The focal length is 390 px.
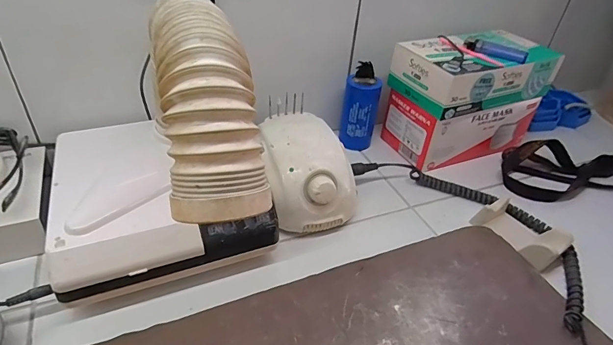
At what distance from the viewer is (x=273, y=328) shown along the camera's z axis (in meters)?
0.335

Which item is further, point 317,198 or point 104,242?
point 317,198

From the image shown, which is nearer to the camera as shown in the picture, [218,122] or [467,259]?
[218,122]

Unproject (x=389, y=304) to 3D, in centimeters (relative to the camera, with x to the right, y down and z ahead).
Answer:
(7.8, 12.4, 36.4)

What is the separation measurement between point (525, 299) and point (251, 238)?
273 mm

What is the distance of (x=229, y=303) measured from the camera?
352 millimetres

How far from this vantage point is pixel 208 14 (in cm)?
25.3

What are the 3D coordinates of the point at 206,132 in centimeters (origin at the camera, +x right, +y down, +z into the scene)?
(-5.7, -2.3, 21.9)

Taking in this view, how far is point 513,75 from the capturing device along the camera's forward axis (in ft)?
1.632

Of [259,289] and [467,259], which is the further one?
[467,259]

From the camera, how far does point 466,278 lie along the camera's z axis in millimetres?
394

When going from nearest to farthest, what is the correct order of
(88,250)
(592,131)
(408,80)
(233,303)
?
1. (88,250)
2. (233,303)
3. (408,80)
4. (592,131)

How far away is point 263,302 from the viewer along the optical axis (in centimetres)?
35.3

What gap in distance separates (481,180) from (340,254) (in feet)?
0.878

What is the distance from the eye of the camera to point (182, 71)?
0.725 feet

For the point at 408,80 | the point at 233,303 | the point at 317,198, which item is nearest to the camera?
the point at 233,303

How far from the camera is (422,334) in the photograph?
0.343 m

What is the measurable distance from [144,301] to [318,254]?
17.3cm

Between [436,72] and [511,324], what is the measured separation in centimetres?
28.5

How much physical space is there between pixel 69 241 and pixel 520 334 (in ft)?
1.304

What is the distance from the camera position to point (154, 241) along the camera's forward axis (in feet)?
1.093

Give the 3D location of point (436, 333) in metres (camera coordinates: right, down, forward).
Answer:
(0.115, 0.143, 0.343)

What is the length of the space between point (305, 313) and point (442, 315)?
0.127 meters
